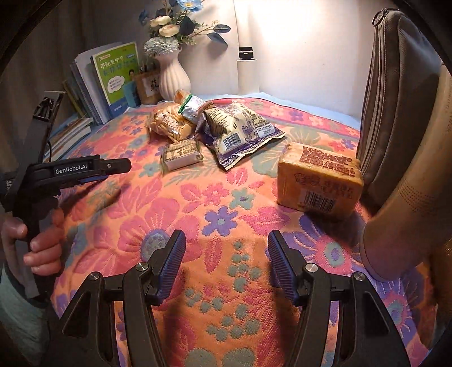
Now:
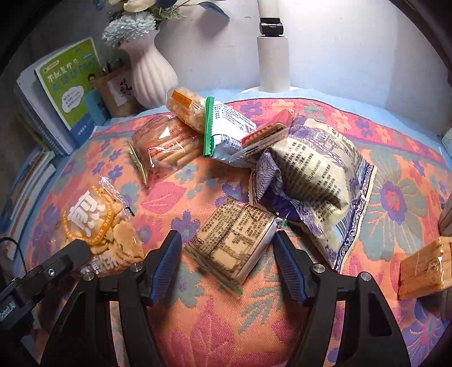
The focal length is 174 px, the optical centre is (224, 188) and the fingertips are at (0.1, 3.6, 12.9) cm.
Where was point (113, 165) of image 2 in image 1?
[137, 127]
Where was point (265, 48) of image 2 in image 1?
[242, 67]
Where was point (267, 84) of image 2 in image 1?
[242, 91]
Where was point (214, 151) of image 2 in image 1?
[183, 112]
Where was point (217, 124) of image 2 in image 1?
[189, 103]
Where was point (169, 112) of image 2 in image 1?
[173, 102]
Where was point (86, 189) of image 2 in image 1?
[117, 136]
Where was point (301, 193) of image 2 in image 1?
[215, 131]
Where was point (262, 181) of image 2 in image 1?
[198, 125]
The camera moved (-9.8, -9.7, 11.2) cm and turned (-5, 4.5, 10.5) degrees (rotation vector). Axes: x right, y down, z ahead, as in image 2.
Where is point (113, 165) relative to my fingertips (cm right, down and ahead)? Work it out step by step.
Match in image 1: (137, 127)
Lens distortion: too large to triangulate
Depth by eye ≈ 20.7 cm
Right of the camera ≈ -15.7 cm
Down from the camera ≈ -3.4 cm
Offset = (right, down, depth) - fingertips = (-15.7, -3.4, 20.7) - (0.1, 3.6, 12.9) = (-15.8, -7.0, 7.8) cm
Between the fingers? no
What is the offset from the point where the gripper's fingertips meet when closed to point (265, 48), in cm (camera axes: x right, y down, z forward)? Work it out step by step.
Match in image 1: (242, 67)
Lens distortion: too large to triangulate
Depth by eye ≈ 17.8 cm
Right of the camera ≈ 5.7 cm
Down from the camera ≈ -19.6 cm
Offset = (right, down, depth) - fingertips = (5.7, -19.6, 17.8) - (0.1, 3.6, 12.9) = (5.6, -23.2, 4.9) cm
Between the fingers? no
